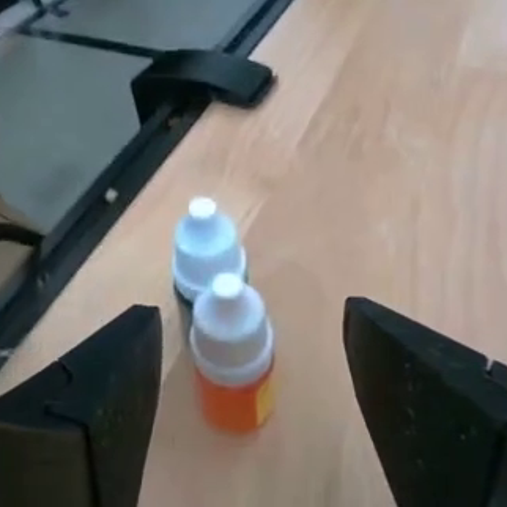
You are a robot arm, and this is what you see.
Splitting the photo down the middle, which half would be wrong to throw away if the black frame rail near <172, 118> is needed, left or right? Left.
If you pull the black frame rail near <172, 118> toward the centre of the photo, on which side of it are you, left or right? Right.
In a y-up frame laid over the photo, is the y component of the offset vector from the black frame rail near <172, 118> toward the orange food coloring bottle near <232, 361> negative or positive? Negative.
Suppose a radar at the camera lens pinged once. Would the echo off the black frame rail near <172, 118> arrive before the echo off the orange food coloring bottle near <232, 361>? No.
